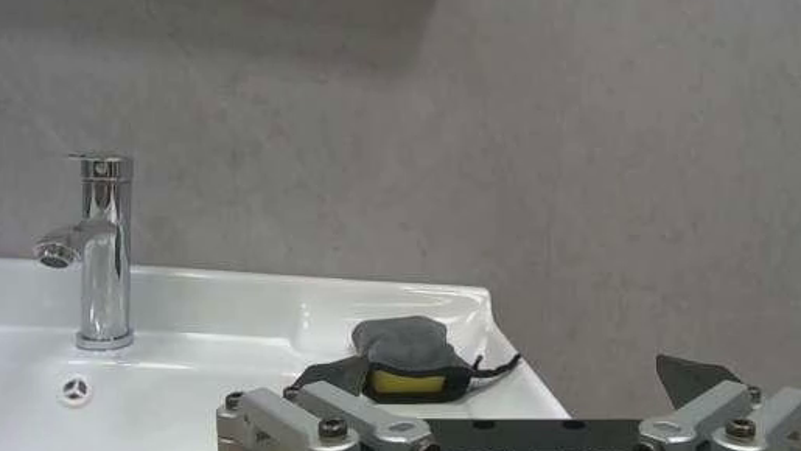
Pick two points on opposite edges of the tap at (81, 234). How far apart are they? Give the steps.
Actual size ≈ 19.2 cm
Endpoints: (81, 154), (83, 347)
Apparent size = √((83 − 81)² + (347 − 154)²) = 193 px
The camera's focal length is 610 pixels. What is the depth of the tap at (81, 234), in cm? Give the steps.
Depth = focal length × actual size ÷ apparent size = 610 × 19.2 ÷ 193 = 60.7 cm
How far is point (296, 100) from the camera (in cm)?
69.6
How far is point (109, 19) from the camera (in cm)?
64.8
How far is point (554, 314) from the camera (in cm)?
78.8
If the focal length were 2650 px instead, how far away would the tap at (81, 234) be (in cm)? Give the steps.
Depth = focal length × actual size ÷ apparent size = 2650 × 19.2 ÷ 193 = 263.6 cm
